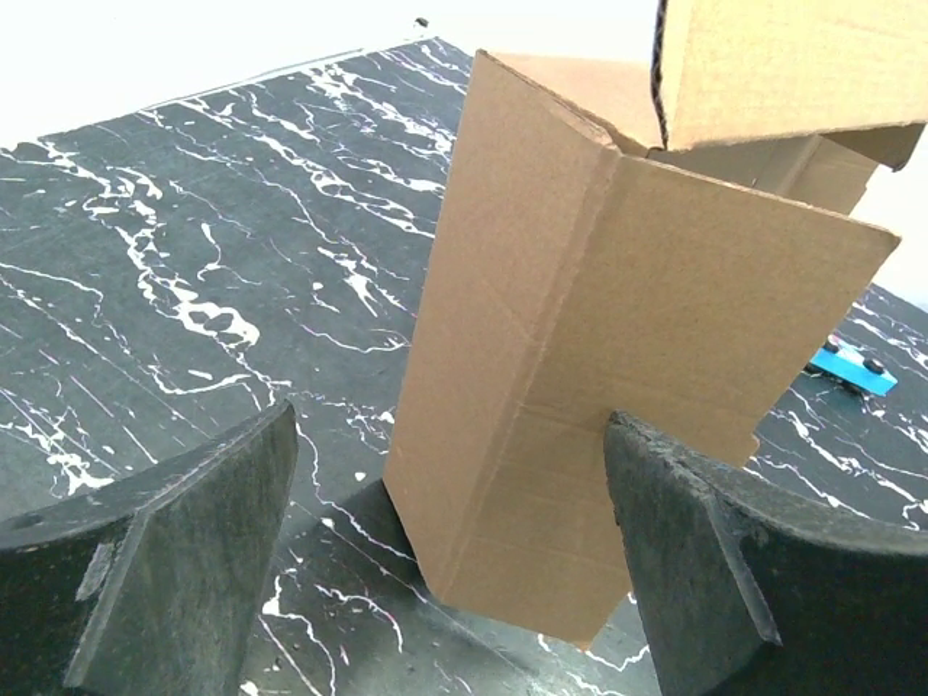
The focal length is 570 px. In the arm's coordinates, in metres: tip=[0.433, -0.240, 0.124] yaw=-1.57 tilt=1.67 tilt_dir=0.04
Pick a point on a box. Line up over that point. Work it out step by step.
Box: pixel (614, 271)
Where the gripper would land: (359, 592)
Gap right in the image ~ 0.019 m
Gap up in the image ~ 0.004 m
Image right, in the arm's axes = (cos(yaw), sin(yaw)) = (cos(-1.57), sin(-1.57)) = (0.001, -1.000)
Image up, in the arm's axes = (-sin(yaw), cos(yaw)) = (1.000, 0.001)
Move = gap right * image right + gap up * image up = 0.019 * (0.001, -1.000) + 0.004 * (1.000, 0.001) = (0.004, -0.019) m
Goal = tip + move = (0.433, -0.240) + (0.004, -0.019) = (0.437, -0.259) m
Distance to move = sqrt(0.004**2 + (-0.019)**2) = 0.019 m
Lined up already (within 0.02 m)? 0.019 < 0.02, so yes
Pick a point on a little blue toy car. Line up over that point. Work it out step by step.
Little blue toy car: pixel (862, 376)
Where the gripper would land: (359, 592)
Gap right in the image ~ 0.362 m
Gap up in the image ~ 0.211 m
Image right, in the arm's axes = (cos(yaw), sin(yaw)) = (cos(-1.57), sin(-1.57)) = (0.001, -1.000)
Image up, in the arm's axes = (-sin(yaw), cos(yaw)) = (1.000, 0.001)
Move = gap right * image right + gap up * image up = 0.362 * (0.001, -1.000) + 0.211 * (1.000, 0.001) = (0.211, -0.362) m
Goal = tip + move = (0.433, -0.240) + (0.211, -0.362) = (0.644, -0.602) m
Distance to move = sqrt(0.211**2 + (-0.362)**2) = 0.419 m
Lined up already (within 0.02 m)? 0.419 >= 0.02, so no
